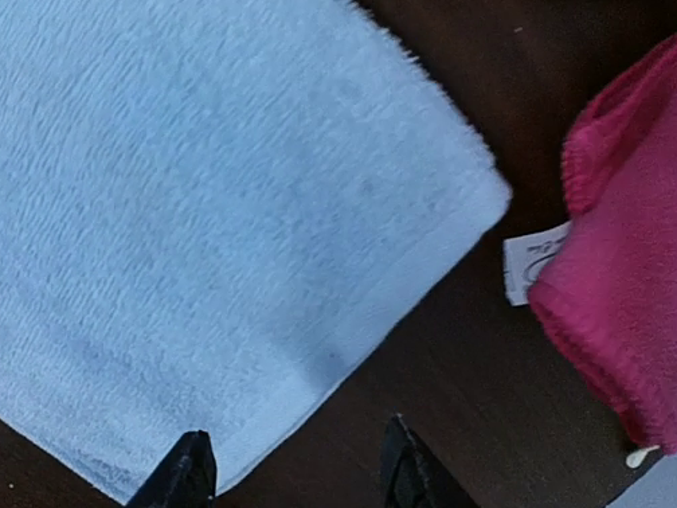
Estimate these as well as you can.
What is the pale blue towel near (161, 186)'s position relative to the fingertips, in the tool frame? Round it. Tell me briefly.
0.04 m left, 0.05 m up and 0.05 m forward to get there.
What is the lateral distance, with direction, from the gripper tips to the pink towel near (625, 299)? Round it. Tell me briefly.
Best guess: 0.07 m right.
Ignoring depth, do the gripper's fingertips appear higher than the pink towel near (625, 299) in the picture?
No.
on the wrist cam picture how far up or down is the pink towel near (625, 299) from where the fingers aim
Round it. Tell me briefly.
Around 0.04 m up, I think.
